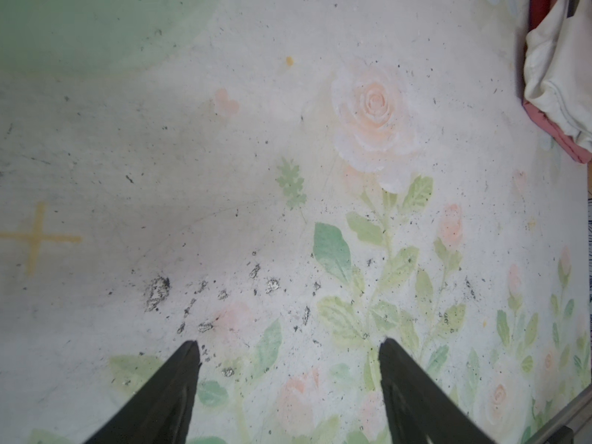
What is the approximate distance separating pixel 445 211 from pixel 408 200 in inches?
2.35

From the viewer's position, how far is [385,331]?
0.23 m

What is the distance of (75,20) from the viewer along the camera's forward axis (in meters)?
0.12

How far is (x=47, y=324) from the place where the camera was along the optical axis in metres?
0.12

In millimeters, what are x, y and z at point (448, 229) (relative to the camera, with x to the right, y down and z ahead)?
(164, 7, 272)

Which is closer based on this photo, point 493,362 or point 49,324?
point 49,324

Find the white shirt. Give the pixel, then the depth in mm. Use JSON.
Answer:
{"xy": [574, 77], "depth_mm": 336}

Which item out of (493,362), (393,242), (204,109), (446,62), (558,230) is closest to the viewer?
(204,109)

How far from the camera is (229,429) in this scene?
16.0 cm

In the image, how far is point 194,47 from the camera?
148 mm

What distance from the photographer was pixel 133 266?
0.13 m

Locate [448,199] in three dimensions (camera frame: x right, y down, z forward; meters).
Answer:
(0.166, -0.023, 0.273)

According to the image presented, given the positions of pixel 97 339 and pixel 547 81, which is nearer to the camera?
pixel 97 339

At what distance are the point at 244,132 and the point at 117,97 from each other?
70 millimetres

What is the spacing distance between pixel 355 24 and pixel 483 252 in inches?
10.91

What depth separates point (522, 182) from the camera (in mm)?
359

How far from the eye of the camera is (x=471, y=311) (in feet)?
0.96
